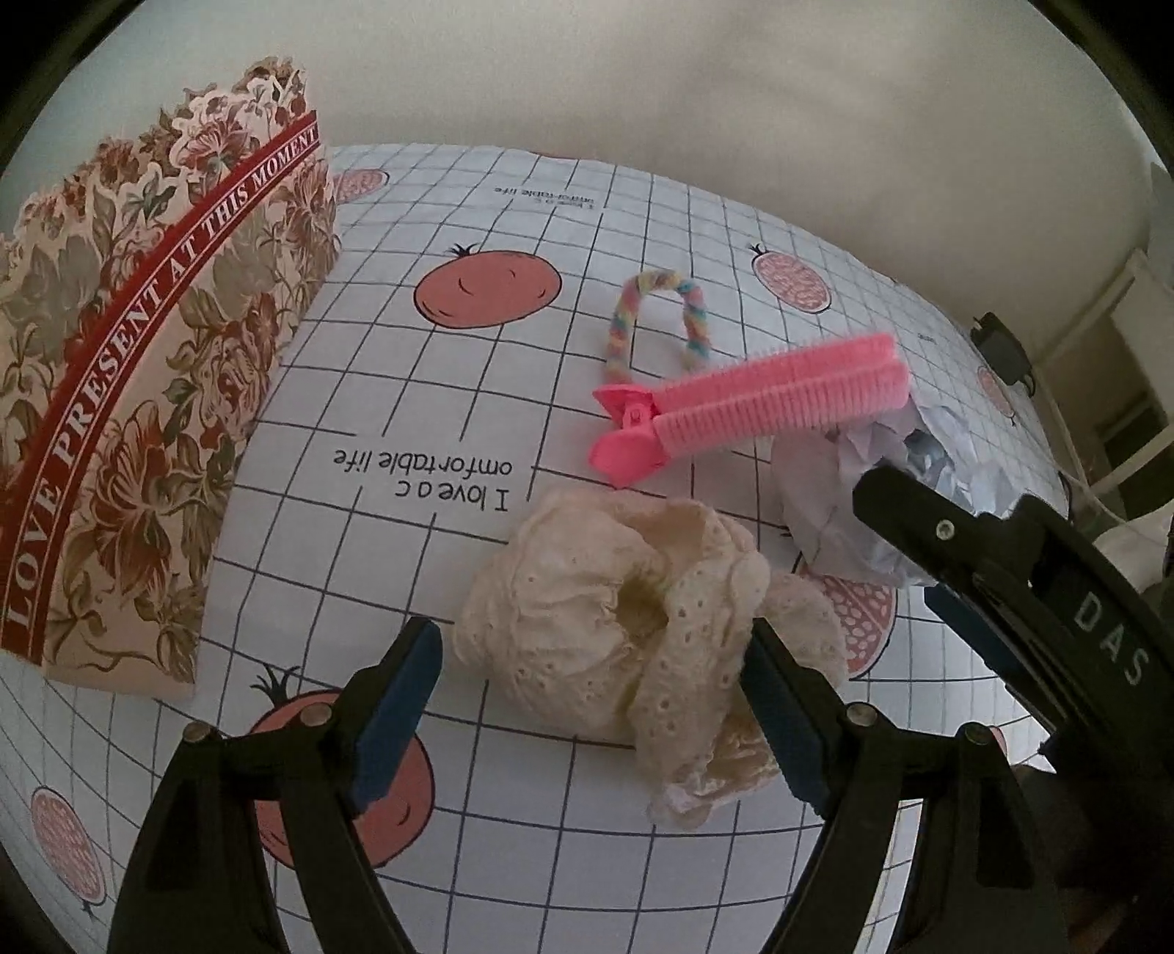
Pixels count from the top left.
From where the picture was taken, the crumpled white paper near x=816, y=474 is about 13cm away.
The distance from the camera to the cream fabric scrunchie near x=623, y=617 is 11cm.
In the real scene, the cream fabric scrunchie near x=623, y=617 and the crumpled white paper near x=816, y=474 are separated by 8cm, point to point.
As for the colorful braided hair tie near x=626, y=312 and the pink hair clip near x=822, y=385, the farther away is the colorful braided hair tie.
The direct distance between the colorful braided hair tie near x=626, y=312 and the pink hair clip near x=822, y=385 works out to 9cm.
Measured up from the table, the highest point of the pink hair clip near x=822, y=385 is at 8cm.
